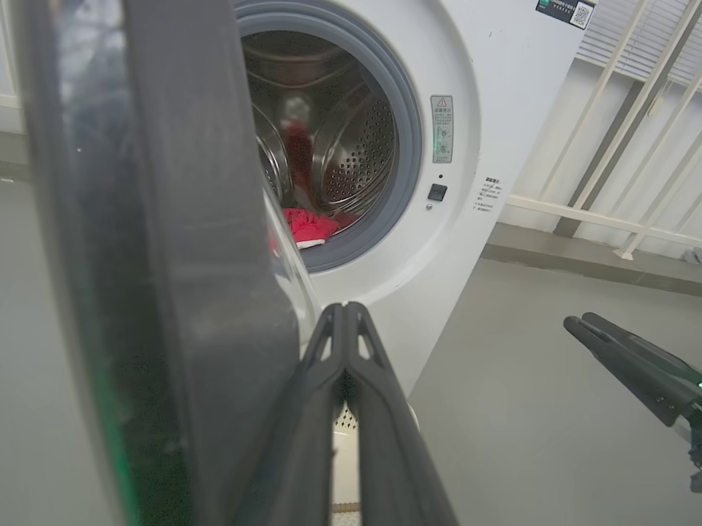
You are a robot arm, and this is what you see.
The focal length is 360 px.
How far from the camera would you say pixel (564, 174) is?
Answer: 1.605 meters
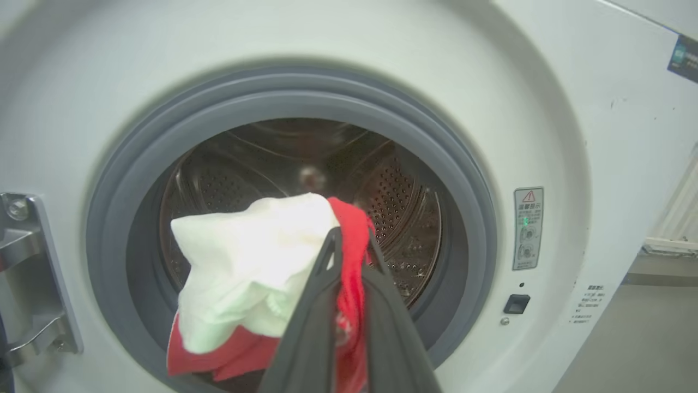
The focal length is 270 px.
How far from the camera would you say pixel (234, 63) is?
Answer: 0.150 meters
